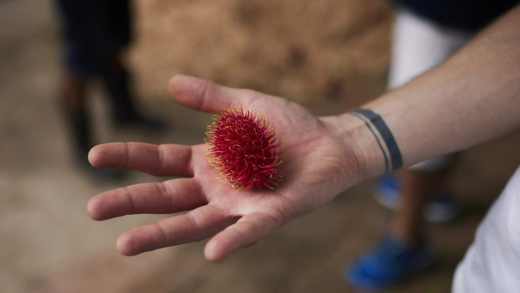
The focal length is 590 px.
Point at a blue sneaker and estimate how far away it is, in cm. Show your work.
Position in the image: (388, 265)
Endpoints: (343, 278), (430, 250)
Apparent size = sqrt((430 - 343)^2 + (278 - 250)^2) = 91 px
Actual size: about 25.9 cm
Distance = focal length * actual size / apparent size = 590 * 25.9 / 91 = 167.9 cm
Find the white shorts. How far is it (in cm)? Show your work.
Position in the image: (421, 57)
Endpoints: (418, 16), (427, 170)
Apparent size = sqrt((427 - 418)^2 + (170 - 16)^2) = 154 px
Actual size: about 38.3 cm
Distance = focal length * actual size / apparent size = 590 * 38.3 / 154 = 146.7 cm
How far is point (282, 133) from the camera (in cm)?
122.3
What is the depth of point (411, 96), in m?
1.201
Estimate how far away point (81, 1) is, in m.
1.871
